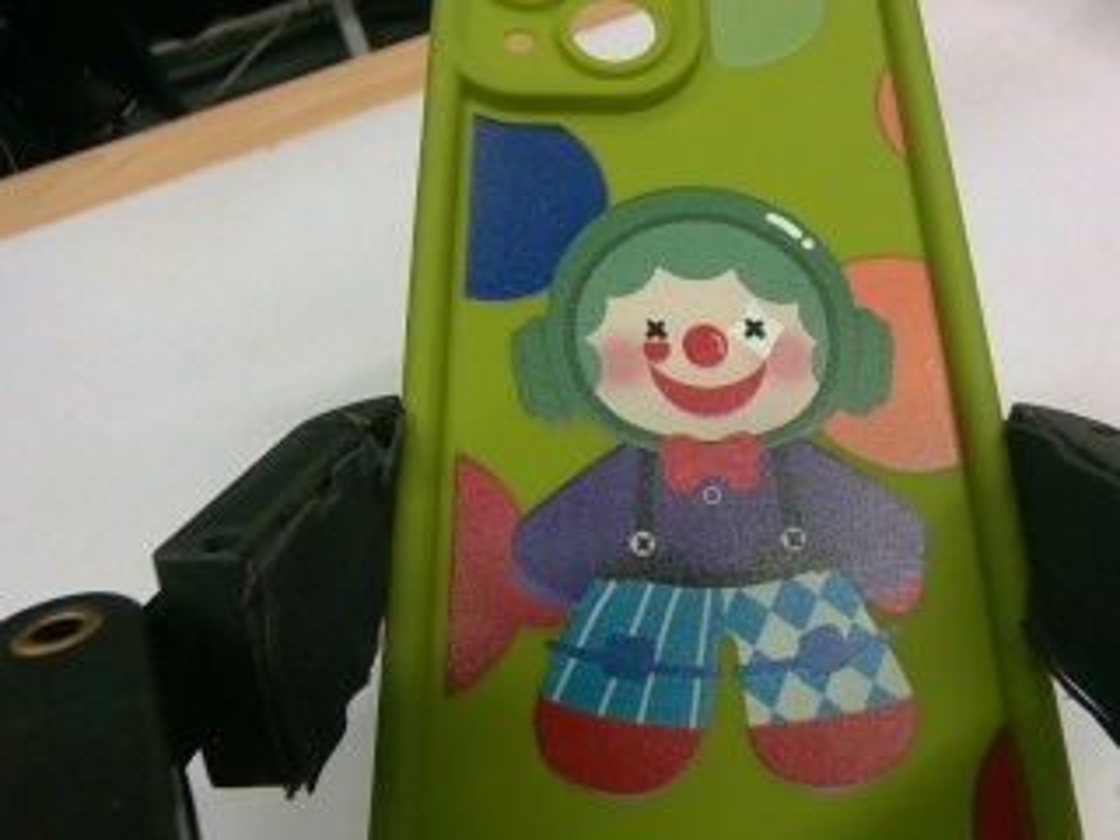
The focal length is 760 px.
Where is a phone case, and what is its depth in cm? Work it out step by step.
Location: (705, 656)
Endpoints: (411, 420), (999, 420)
Size in pixels = 999 − 411 = 588 px
True size ≈ 6.7 cm
Distance from the camera = focal length × true size ÷ size in pixels = 760 × 6.7 ÷ 588 = 8.7 cm
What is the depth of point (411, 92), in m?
0.372
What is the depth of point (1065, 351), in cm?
21.9
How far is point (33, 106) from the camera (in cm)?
133.3
